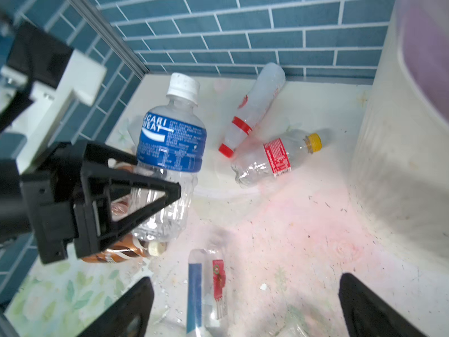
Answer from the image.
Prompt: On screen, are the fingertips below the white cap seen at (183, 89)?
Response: yes

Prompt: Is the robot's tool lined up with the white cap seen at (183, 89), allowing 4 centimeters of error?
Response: no

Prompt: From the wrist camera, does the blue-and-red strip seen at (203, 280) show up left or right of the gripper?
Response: left

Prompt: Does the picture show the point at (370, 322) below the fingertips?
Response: yes

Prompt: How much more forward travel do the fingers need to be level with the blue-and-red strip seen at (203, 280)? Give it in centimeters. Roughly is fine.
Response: about 14 centimeters

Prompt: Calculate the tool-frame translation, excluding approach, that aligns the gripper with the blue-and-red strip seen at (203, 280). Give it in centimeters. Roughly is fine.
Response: left 6 centimeters, down 19 centimeters

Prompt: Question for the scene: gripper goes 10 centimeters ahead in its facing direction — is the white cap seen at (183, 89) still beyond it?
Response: yes

